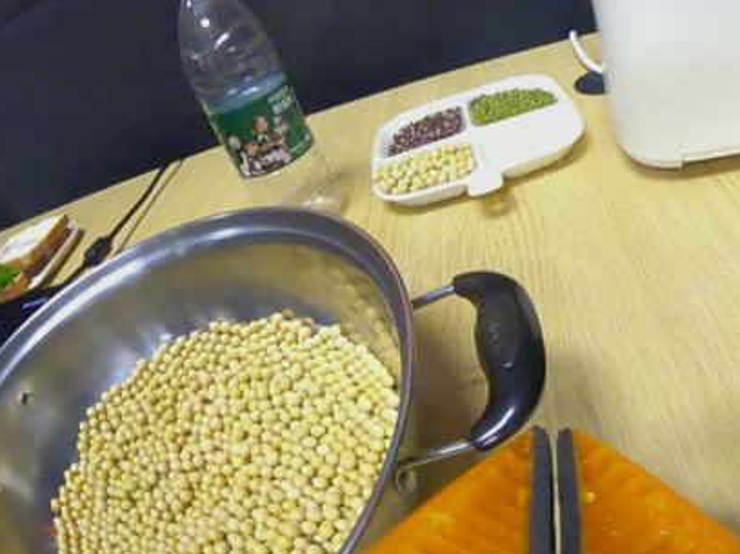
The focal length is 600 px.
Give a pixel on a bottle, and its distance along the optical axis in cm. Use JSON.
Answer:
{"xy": [242, 86], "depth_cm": 33.1}

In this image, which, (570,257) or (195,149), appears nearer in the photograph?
(570,257)

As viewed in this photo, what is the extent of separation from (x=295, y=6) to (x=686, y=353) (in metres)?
0.584

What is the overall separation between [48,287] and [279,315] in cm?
34.9

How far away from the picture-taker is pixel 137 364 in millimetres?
313

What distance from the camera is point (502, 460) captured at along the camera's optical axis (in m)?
0.129

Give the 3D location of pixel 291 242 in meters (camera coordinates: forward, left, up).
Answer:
(0.284, 0.038, 0.018)

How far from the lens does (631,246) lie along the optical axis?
0.260 meters

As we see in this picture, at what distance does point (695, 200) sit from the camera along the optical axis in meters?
0.263

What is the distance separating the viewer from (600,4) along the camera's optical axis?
0.244 meters

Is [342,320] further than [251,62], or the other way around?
[251,62]

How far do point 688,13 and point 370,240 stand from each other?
187 mm

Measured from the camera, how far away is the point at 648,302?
0.756ft

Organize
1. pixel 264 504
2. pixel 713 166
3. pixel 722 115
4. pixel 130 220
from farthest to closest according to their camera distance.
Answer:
1. pixel 130 220
2. pixel 713 166
3. pixel 722 115
4. pixel 264 504

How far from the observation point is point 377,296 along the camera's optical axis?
0.777ft

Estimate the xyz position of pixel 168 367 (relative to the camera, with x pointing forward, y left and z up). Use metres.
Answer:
(0.302, 0.112, -0.058)

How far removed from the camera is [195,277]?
318 millimetres

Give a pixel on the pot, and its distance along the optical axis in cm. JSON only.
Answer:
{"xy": [179, 455], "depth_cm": 25.2}

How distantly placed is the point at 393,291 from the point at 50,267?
1.569 feet
